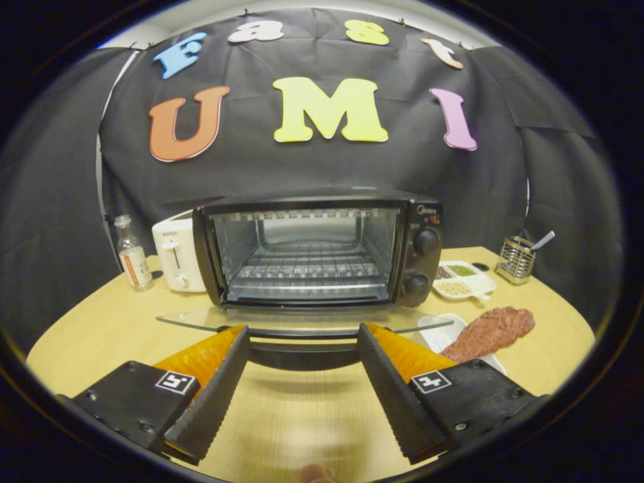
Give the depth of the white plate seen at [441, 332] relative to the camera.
About 23.1cm
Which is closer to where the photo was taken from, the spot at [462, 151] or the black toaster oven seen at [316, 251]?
The black toaster oven seen at [316, 251]
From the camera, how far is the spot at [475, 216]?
About 66.4cm
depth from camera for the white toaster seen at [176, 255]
About 32.9cm
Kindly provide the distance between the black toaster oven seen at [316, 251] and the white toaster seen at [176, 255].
About 28.8cm
